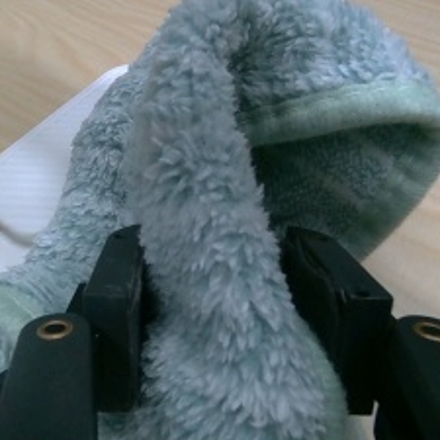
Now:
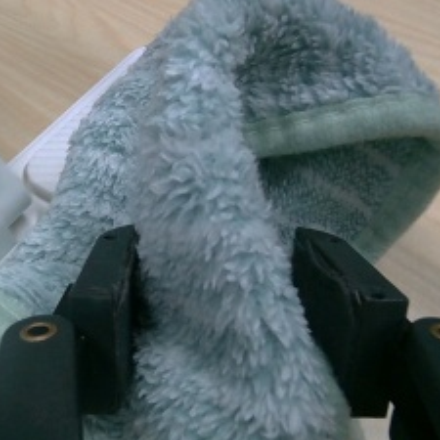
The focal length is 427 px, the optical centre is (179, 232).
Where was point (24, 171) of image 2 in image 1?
out of view
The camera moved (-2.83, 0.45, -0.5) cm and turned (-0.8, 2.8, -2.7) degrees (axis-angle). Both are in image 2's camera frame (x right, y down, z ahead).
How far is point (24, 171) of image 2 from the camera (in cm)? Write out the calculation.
Same point in image 1: out of view, so can't triangulate
Depth ≈ 16.6 cm
